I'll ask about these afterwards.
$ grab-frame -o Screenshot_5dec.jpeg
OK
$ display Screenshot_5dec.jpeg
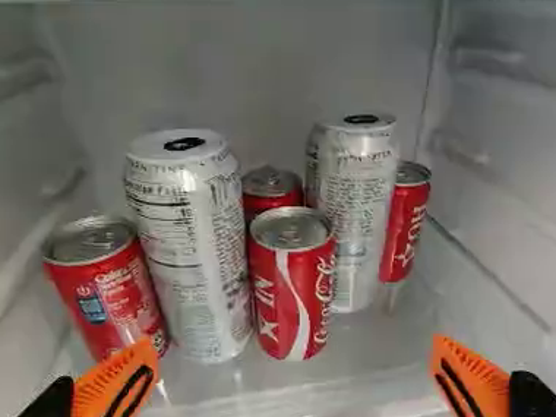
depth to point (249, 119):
381 millimeters
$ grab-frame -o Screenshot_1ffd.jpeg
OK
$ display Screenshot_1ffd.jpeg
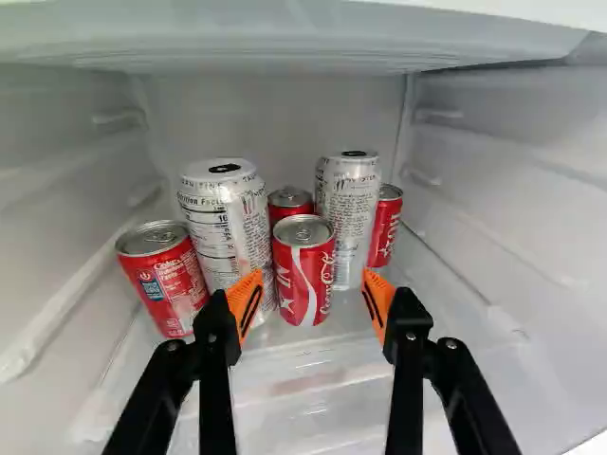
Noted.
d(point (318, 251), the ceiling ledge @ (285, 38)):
132 millimeters
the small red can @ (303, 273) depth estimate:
191 millimeters
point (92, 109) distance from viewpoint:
203 millimeters
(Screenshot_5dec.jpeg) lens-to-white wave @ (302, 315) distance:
225 millimeters
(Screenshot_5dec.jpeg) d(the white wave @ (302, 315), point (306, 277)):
32 millimeters
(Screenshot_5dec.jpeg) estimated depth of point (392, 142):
235 millimeters
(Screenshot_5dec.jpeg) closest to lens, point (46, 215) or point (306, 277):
point (306, 277)
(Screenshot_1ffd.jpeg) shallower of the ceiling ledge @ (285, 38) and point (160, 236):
the ceiling ledge @ (285, 38)
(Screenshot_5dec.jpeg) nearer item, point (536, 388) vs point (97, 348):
point (536, 388)
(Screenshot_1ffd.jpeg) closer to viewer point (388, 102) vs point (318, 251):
point (318, 251)
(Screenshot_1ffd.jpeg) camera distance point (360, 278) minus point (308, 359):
67 millimeters
